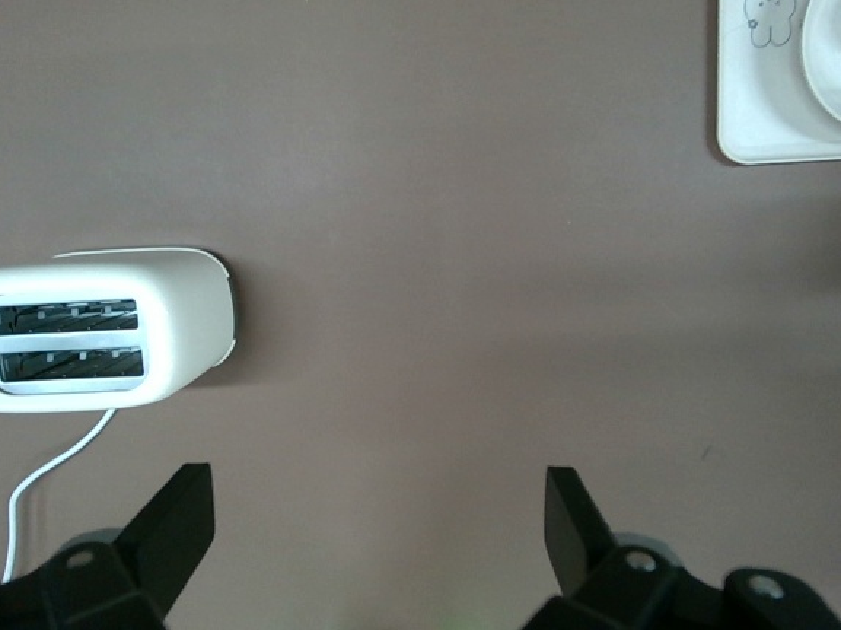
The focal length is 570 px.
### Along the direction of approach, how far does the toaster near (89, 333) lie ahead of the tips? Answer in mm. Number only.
336

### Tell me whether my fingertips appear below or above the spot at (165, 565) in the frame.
above

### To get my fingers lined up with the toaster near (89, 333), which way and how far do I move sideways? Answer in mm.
280 left

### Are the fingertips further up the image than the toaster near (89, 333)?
no

